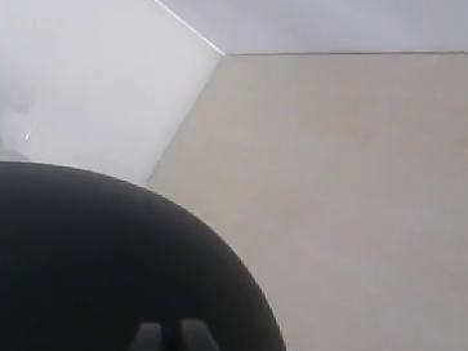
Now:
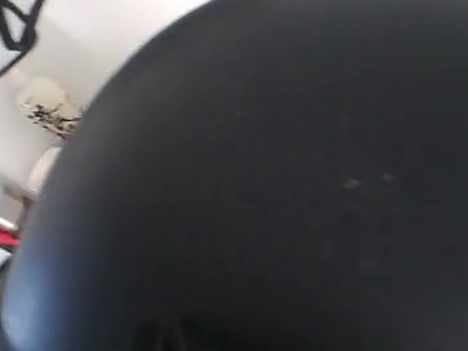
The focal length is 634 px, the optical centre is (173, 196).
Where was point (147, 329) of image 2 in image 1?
on the gripper
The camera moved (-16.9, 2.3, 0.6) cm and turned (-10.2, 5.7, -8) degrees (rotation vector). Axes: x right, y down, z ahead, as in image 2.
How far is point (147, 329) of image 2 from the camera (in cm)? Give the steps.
In image 1: it moves with the camera, so can't triangulate
Depth by eye ~ 11.1 cm
